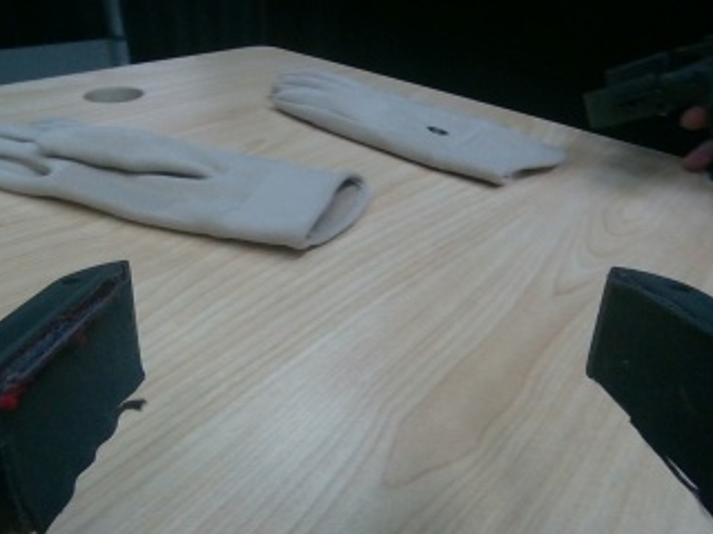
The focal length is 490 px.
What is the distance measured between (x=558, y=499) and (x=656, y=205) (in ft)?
0.775

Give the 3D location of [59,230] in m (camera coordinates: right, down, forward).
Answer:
(-0.148, -0.018, 0.229)

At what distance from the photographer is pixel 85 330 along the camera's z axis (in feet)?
0.230

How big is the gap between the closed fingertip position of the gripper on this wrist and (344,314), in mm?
87

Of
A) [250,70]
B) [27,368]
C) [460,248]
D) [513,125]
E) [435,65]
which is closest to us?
[27,368]

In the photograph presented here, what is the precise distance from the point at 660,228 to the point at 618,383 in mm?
239

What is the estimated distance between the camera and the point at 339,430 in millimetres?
153

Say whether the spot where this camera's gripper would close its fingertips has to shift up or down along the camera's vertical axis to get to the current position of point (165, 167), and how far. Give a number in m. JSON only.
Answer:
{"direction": "up", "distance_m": 0.065}

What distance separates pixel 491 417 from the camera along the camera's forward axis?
0.165m

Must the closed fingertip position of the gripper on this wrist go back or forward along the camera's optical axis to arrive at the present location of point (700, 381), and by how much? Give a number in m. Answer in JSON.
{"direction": "back", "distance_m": 0.041}

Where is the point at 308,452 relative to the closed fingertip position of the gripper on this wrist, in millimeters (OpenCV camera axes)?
(-15, 49, 31)

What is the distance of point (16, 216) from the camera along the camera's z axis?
235mm

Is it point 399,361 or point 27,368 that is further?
point 399,361

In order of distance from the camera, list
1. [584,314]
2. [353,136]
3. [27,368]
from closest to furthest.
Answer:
[27,368] < [584,314] < [353,136]

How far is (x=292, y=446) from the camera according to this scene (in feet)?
0.480

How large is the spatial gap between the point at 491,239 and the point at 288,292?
116mm

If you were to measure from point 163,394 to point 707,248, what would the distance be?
284mm

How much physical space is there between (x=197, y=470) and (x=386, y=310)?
0.099 meters

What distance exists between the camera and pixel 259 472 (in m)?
0.138

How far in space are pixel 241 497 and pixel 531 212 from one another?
0.229 meters

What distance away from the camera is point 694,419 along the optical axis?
0.075 metres

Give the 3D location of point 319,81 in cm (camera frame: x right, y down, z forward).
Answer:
(-3.2, -15.9, 41.1)

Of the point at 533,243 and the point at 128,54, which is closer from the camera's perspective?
the point at 533,243

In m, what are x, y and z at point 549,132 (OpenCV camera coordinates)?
(0.158, -0.112, 0.412)

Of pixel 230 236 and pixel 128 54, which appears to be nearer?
pixel 230 236

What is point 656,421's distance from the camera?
0.269 feet

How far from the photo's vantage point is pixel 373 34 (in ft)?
1.907
